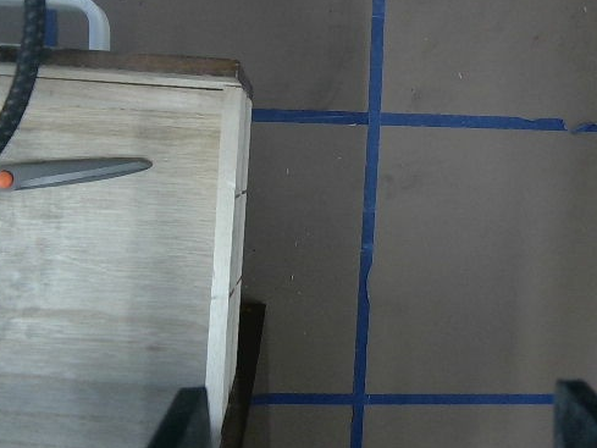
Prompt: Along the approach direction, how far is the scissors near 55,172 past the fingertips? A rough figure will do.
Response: About 17 centimetres along the axis.

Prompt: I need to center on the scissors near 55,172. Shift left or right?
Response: I'd say left.

